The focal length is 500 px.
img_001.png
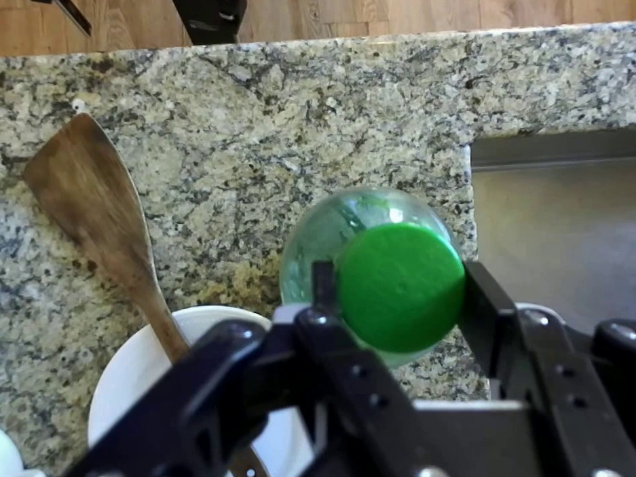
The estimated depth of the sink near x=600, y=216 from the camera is 590 millimetres.
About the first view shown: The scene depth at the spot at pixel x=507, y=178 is 581 millimetres.
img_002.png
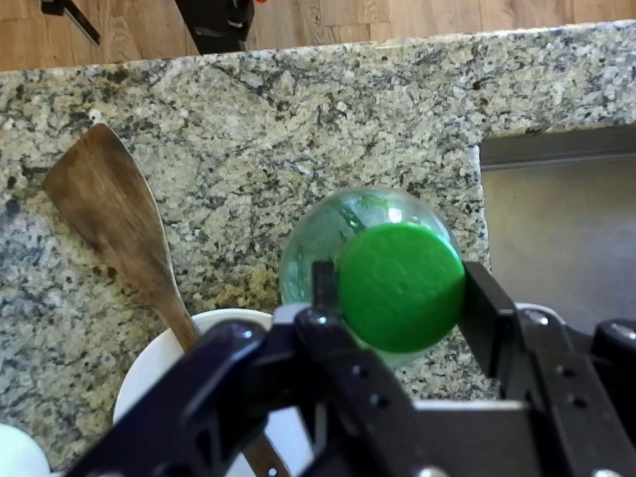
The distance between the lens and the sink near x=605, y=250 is 599 millimetres.
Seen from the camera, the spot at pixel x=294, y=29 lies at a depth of 1292 millimetres.
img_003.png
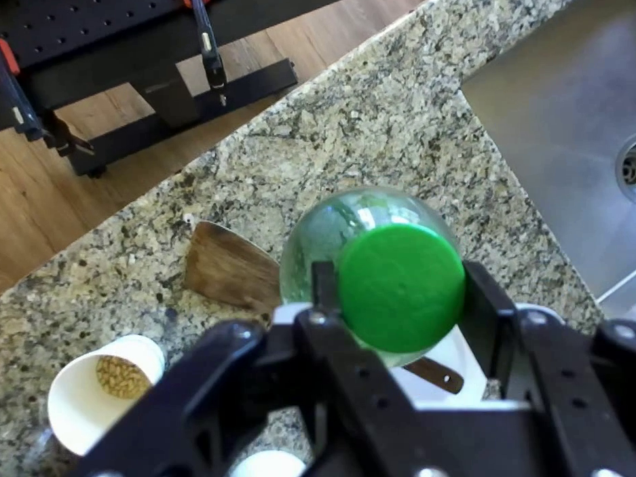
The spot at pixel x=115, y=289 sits 507 millimetres from the camera.
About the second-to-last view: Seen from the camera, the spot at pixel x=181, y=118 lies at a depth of 413 millimetres.
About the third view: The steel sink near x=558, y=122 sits 742 millimetres from the camera.
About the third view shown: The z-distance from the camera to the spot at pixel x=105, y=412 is 469 millimetres.
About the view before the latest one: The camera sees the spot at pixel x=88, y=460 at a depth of 80 millimetres.
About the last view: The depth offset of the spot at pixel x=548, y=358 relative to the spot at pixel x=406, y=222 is -62 millimetres.
